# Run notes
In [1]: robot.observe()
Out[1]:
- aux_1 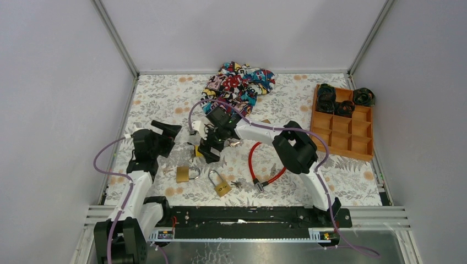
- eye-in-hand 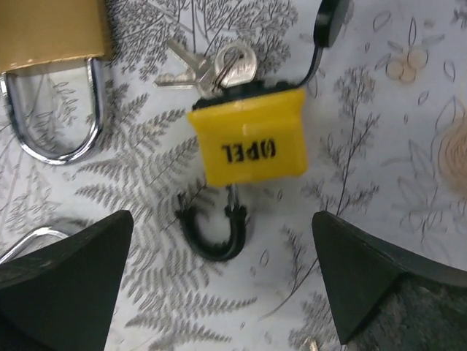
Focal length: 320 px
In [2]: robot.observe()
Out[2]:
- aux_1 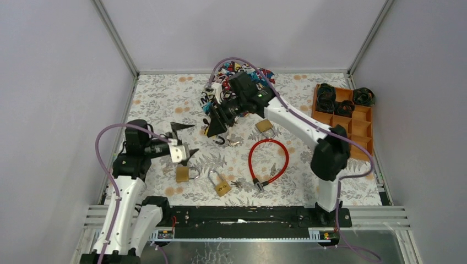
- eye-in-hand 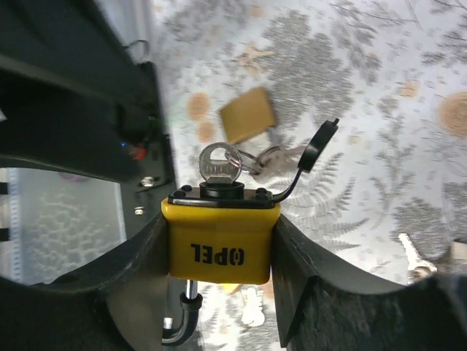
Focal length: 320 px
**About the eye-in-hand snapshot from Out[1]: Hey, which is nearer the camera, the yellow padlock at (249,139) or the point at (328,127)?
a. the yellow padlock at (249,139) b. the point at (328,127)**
a. the yellow padlock at (249,139)

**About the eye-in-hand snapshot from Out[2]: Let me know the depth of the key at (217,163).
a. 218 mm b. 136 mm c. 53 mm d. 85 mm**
b. 136 mm

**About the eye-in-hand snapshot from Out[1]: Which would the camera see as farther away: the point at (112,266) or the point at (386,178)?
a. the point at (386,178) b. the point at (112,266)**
a. the point at (386,178)

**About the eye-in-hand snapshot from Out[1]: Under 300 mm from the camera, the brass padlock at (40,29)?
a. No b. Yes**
b. Yes

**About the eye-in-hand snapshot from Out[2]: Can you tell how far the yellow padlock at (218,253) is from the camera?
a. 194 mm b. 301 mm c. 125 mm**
c. 125 mm

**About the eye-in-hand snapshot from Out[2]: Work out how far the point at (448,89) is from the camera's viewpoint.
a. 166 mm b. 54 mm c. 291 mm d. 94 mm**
c. 291 mm

